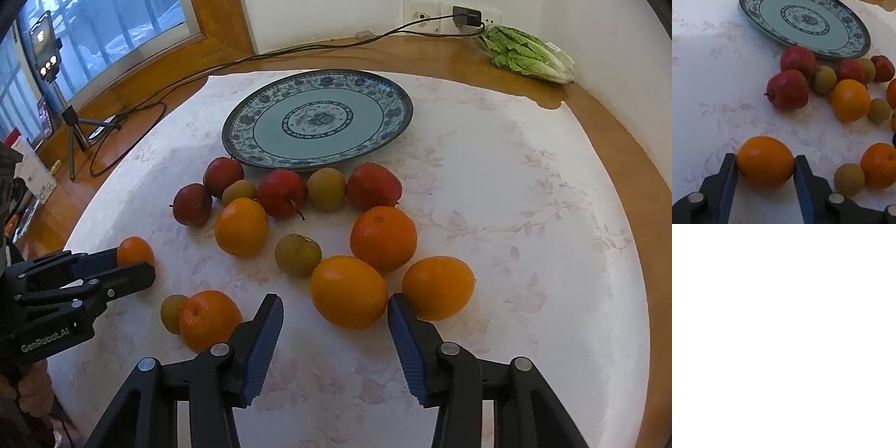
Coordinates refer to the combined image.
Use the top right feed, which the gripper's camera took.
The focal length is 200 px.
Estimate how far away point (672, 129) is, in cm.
13.3
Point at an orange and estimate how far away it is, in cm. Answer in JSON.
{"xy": [765, 156], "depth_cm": 10.7}
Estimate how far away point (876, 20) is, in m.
0.312
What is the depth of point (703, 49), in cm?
18.0
